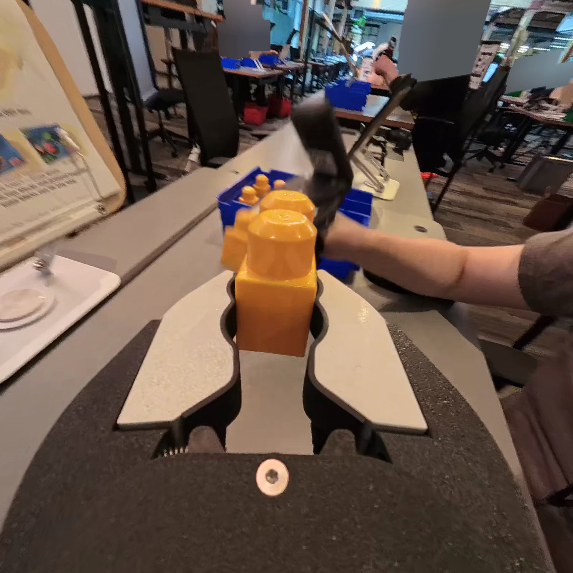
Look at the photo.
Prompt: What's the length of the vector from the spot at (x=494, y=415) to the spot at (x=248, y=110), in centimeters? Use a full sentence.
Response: The vector from the spot at (x=494, y=415) to the spot at (x=248, y=110) has a length of 498.2 cm.

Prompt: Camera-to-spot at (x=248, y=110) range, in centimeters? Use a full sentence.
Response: The range from the camera to the spot at (x=248, y=110) is 425.5 cm.

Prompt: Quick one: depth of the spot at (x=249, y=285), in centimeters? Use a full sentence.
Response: Measured from the camera, the spot at (x=249, y=285) is 10.2 cm away.

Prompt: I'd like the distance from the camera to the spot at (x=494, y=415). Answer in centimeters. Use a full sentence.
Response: As far as I can tell, the spot at (x=494, y=415) is 35.9 cm from the camera.

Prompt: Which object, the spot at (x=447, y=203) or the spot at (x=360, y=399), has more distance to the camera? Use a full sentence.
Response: Comparing how far the spot at (x=447, y=203) and the spot at (x=360, y=399) are from the camera, the farther is the spot at (x=447, y=203).

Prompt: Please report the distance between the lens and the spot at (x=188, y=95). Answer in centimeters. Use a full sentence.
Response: The estimated depth of the spot at (x=188, y=95) from the camera is 115.3 cm.

